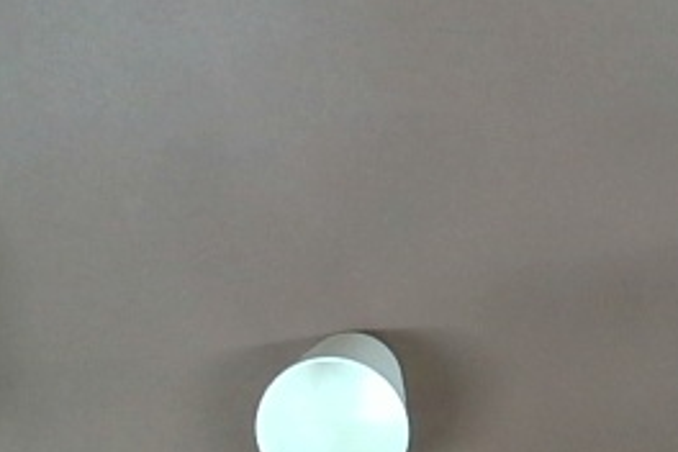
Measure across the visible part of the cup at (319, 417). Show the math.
Real size ≈ 7.6 cm
Edge pixels: (258, 417), (407, 417)
Size in pixels = 407 - 258 = 149 px
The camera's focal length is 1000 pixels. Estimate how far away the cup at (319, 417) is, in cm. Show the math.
Distance from the camera = focal length · real size / size in pixels = 1000 · 7.6 / 149 = 51.0 cm
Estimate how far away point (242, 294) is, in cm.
57.4
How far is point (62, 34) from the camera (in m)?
0.551
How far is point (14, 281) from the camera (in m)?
0.577
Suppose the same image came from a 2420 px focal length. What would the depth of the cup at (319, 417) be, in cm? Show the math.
Distance from the camera = focal length · real size / size in pixels = 2420 · 7.6 / 149 = 123.4 cm
